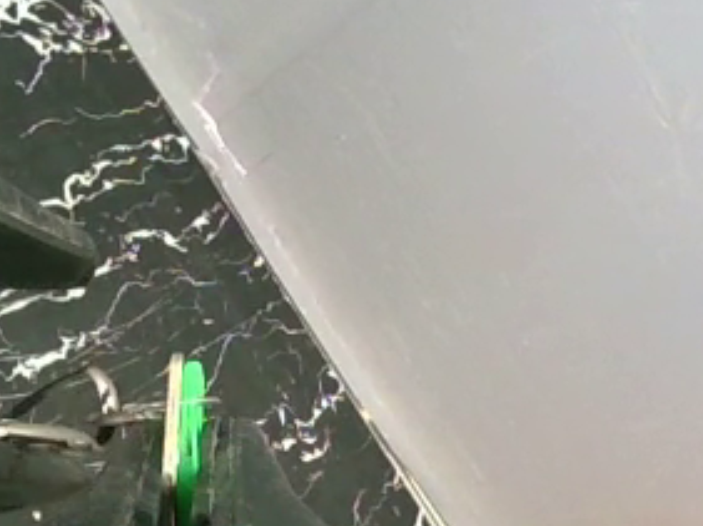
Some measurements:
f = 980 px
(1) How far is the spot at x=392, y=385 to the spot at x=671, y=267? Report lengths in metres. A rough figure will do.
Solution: Close to 0.22 metres.
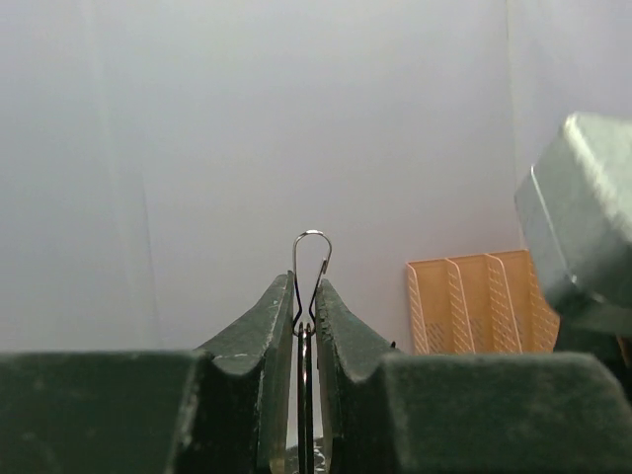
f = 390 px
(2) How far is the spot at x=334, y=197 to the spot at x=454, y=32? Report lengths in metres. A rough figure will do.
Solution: Close to 0.44 metres.
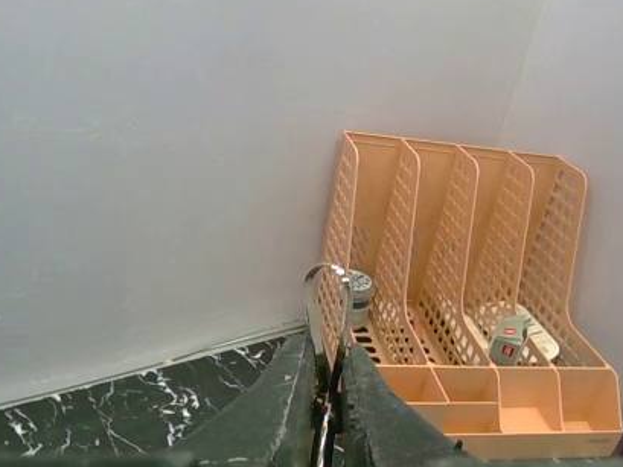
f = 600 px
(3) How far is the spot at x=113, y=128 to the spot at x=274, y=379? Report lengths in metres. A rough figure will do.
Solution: Close to 0.57 metres.
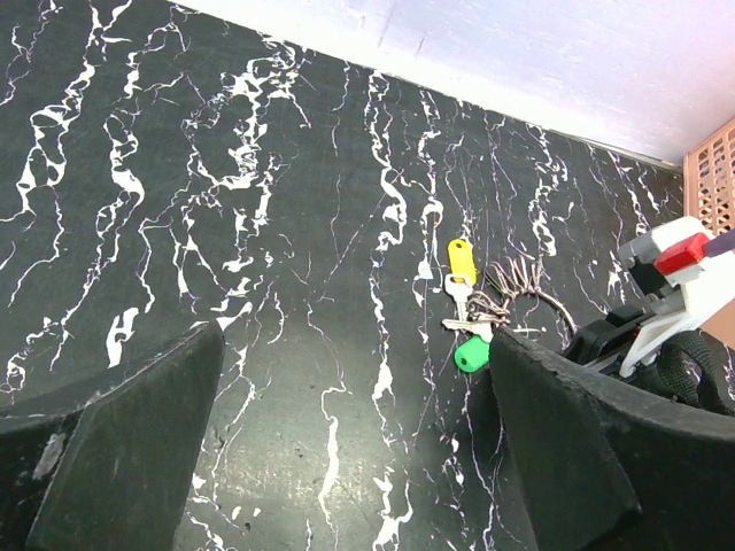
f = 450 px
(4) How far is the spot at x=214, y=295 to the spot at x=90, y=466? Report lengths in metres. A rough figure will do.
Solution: Close to 0.24 metres.
